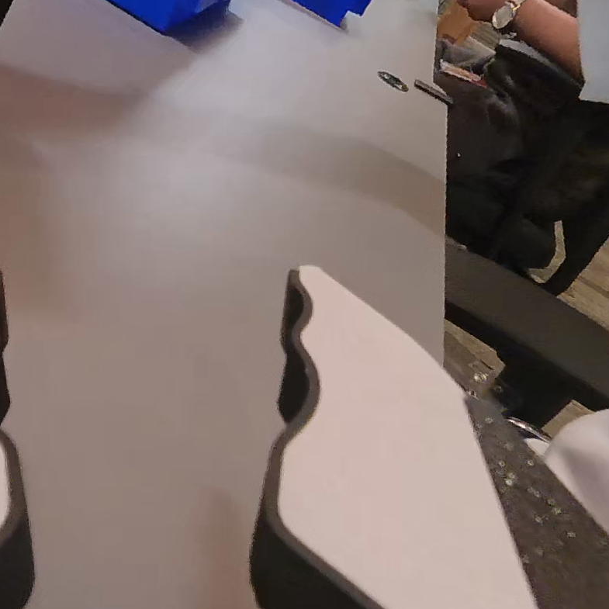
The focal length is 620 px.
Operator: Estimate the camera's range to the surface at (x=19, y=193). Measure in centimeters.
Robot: 26.3 centimeters.
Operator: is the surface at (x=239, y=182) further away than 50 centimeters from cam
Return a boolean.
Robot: False
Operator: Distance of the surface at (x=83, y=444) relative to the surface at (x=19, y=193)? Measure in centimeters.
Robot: 13.1 centimeters.
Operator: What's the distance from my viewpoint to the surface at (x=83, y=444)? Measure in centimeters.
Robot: 19.6 centimeters.
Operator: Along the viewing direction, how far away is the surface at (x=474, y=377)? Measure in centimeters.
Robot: 51.1 centimeters.
